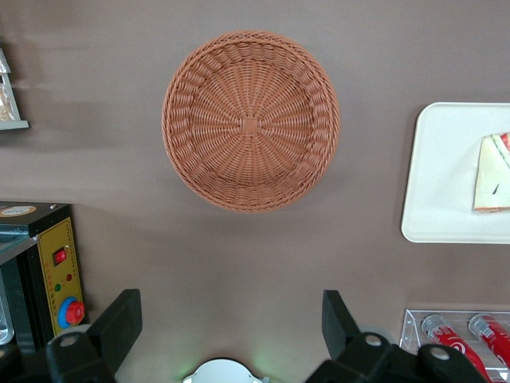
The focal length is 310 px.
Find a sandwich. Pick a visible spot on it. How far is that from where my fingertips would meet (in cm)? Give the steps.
Where the fingertips would meet: at (234, 294), depth ≈ 16.3 cm
Sandwich: at (492, 174), depth ≈ 57.4 cm
Ahead = object depth - fingertip depth = 57.4 - 16.3 = 41.1 cm
Right of the fingertips ≈ 45.2 cm
Down from the fingertips ≈ -9.2 cm
Straight-line distance = √(ahead² + right² + down²) = √(41.1² + 45.2² + (-9.2)²) = 61.8 cm
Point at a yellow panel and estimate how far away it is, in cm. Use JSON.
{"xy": [57, 274], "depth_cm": 57.0}
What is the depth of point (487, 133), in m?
0.557
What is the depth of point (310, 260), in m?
0.636
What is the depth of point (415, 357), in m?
0.102
